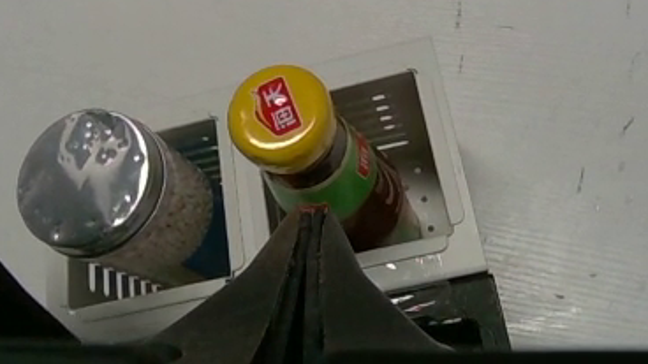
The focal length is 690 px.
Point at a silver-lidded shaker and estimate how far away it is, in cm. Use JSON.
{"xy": [104, 182], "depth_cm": 25.9}
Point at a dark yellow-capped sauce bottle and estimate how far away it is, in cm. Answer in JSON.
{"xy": [286, 120], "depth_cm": 20.8}
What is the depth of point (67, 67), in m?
0.50
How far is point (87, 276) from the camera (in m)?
0.31
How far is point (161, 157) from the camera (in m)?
0.27
